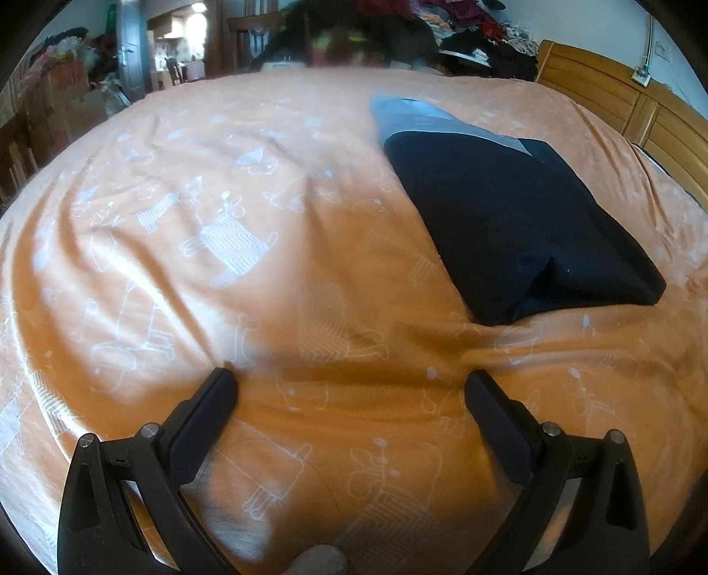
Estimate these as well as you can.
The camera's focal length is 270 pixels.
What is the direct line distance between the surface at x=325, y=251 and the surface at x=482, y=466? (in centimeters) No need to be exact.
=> 14 centimeters
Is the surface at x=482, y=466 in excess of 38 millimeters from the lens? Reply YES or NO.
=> YES
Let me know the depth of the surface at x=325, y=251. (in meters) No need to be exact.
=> 0.15 meters
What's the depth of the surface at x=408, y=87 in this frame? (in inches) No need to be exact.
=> 22 inches
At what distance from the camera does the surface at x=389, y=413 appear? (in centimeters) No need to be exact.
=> 10 centimeters
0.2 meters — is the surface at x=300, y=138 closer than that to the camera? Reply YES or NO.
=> NO
